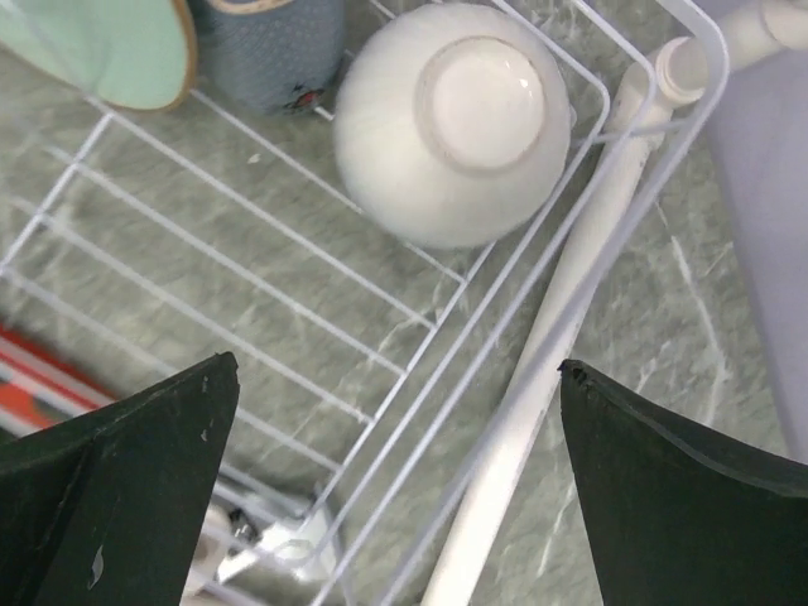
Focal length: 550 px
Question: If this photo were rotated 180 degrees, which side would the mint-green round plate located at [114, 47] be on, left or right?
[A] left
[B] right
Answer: [B] right

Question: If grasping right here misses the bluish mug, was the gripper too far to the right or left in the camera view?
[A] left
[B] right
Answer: [B] right

